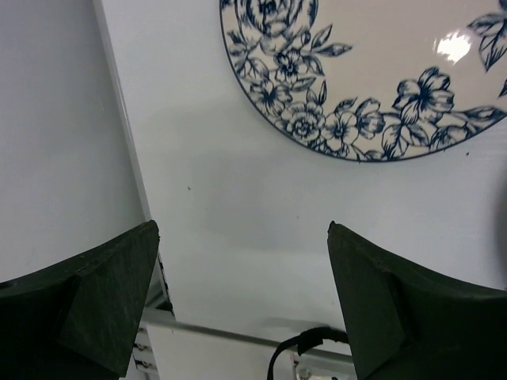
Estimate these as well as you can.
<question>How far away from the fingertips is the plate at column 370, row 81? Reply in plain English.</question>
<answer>Around 0.148 metres, I'd say.</answer>
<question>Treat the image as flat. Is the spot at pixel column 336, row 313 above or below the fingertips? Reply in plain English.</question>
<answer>The spot at pixel column 336, row 313 appears below the fingertips in the image.</answer>
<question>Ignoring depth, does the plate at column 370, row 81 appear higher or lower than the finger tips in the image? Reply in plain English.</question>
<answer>The plate at column 370, row 81 is higher in the image.</answer>
